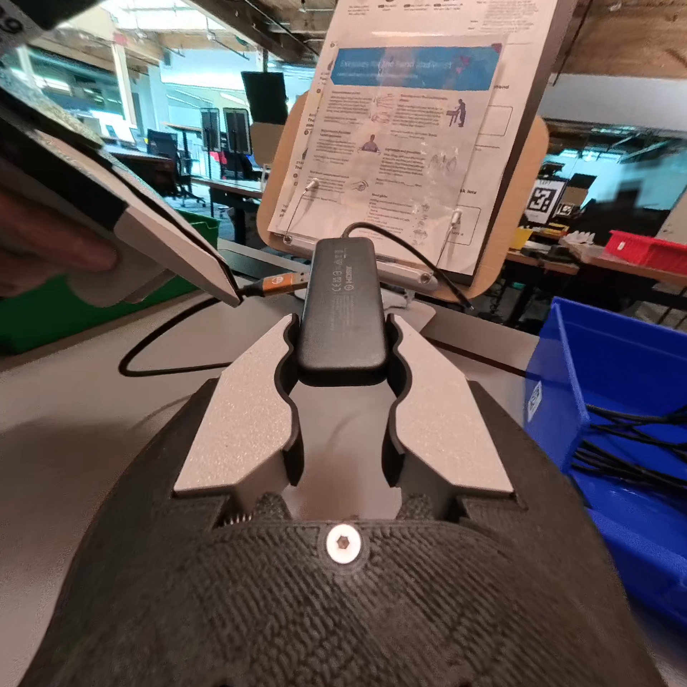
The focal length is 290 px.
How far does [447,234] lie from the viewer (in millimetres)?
347

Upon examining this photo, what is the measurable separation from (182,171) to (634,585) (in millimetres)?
5772

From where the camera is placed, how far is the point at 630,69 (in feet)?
15.290

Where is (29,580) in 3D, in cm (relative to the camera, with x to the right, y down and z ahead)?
(-15.4, 11.6, 14.1)

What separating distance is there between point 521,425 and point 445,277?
0.180m

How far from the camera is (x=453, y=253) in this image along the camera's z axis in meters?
0.346

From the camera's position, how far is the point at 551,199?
201.6 cm

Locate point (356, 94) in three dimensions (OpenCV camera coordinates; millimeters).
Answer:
(18, -336, 389)

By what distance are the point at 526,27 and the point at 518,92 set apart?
0.268 feet

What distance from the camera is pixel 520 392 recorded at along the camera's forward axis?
0.352 m

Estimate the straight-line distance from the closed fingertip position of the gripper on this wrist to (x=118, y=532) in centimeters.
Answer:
11.8

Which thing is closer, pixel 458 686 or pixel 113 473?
pixel 458 686

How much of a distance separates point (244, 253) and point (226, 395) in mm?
655

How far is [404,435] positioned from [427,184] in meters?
0.372

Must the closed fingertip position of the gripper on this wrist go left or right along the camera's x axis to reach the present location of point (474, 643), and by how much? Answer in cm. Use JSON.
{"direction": "right", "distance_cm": 1.8}

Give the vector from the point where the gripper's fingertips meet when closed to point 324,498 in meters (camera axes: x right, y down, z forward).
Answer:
(-0.013, 0.123, 0.048)

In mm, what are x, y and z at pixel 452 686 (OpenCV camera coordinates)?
(14, 44, 37)

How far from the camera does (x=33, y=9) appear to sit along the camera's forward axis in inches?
5.19

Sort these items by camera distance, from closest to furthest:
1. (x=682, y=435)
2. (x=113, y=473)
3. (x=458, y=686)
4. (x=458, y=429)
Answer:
(x=458, y=686) → (x=458, y=429) → (x=113, y=473) → (x=682, y=435)

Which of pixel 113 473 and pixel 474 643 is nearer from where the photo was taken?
pixel 474 643

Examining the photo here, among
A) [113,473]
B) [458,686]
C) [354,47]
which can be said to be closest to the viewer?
[458,686]

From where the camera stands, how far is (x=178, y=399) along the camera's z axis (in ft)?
0.843

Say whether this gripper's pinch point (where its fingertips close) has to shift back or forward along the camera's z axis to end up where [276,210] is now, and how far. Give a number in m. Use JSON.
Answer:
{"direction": "forward", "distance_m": 0.260}

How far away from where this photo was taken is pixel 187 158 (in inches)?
177.08

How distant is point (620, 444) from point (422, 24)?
55.4 centimetres

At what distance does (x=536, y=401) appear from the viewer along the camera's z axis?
0.281m

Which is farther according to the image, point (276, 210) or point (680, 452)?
point (276, 210)
